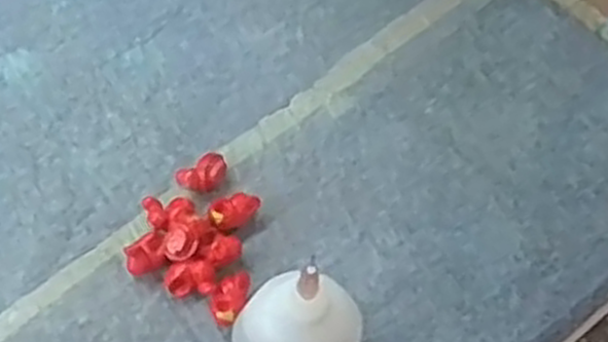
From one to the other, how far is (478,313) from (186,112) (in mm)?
147

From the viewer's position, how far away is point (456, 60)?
1.259ft

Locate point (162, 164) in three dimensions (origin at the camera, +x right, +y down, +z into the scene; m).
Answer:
(-0.061, -0.003, 0.351)

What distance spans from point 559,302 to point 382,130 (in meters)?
0.10

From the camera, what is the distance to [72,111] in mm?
360

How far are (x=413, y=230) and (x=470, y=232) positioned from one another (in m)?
0.02

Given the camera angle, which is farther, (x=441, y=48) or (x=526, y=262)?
(x=441, y=48)

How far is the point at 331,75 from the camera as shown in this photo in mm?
376

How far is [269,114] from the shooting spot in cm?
36.6

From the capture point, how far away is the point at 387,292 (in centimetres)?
33.6

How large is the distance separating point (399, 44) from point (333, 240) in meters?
0.10

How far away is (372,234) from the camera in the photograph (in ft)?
1.14

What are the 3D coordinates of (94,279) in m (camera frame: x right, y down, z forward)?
(-0.086, 0.045, 0.329)

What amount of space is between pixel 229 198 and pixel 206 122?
0.137ft

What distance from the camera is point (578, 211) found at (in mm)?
357

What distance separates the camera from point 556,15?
0.40 metres

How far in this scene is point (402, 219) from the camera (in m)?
0.35

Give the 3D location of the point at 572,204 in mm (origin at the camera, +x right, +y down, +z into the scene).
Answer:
(108, 14, 358)

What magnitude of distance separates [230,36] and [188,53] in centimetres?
2.2
